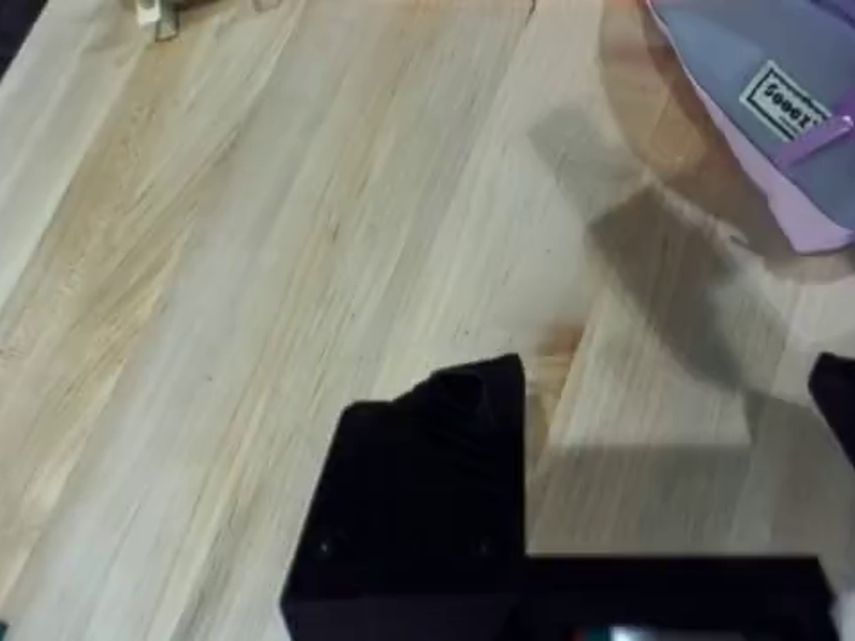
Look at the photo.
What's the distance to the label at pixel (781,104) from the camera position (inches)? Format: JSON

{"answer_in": 11.0}

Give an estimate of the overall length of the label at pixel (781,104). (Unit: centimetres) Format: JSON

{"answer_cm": 3.2}

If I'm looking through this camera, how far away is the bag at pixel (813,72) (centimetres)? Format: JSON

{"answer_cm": 26.3}

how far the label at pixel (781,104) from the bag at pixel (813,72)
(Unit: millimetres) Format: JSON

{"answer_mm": 18}

